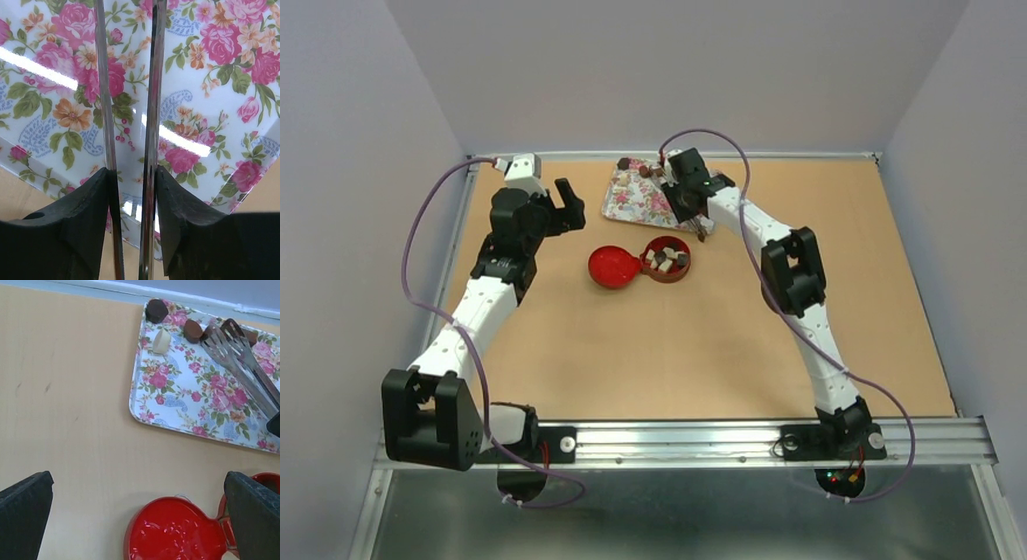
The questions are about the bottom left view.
From where the picture was taken, the point at (56,282) is about 19.3 inches away.
Along the camera's viewing axis, the flowered tray at (189,394) is 17.4 inches out.
As far as I can tell, the point at (30,471) is 13.7 inches from the camera.
The estimated depth of the point at (61,524) from the camera is 13.1 inches.
Taking depth into account, the flowered tray at (189,394) and the point at (61,524) are 9.4 inches apart.
The point at (146,348) appears at a camera distance of 18.0 inches.
